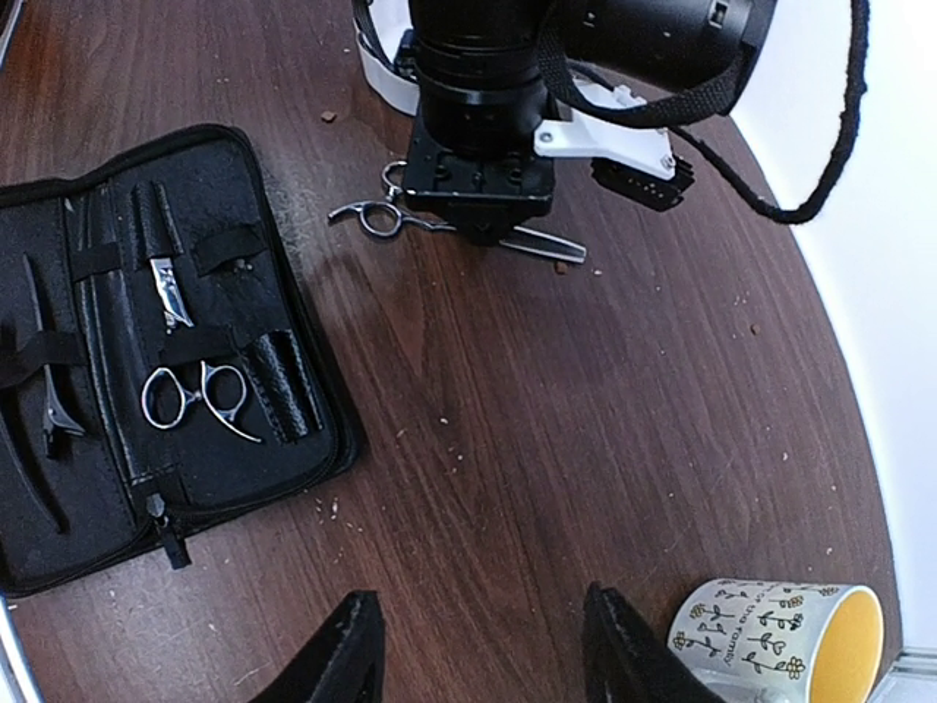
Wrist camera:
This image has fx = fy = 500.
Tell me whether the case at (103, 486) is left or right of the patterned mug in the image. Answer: Left
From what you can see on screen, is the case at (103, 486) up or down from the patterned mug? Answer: Up
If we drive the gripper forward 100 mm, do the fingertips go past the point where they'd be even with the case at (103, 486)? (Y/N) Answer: Y
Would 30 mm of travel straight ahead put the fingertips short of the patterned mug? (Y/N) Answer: Y
